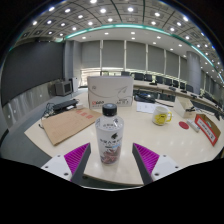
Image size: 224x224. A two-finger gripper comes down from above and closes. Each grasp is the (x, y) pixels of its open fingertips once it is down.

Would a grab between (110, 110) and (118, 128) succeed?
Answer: Yes

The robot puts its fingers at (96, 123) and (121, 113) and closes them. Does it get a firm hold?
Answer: Yes

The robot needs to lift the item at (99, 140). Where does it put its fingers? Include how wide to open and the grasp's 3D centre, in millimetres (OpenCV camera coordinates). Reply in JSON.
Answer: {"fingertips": [[94, 124], [125, 114]], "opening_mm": 81, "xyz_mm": [-2, 17, 194]}

